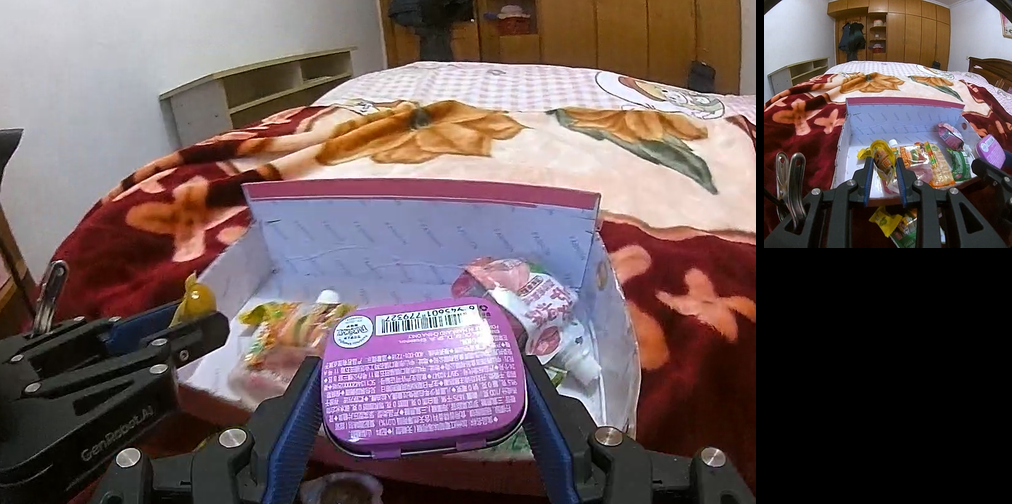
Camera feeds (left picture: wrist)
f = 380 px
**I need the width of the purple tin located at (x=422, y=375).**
5.7 cm

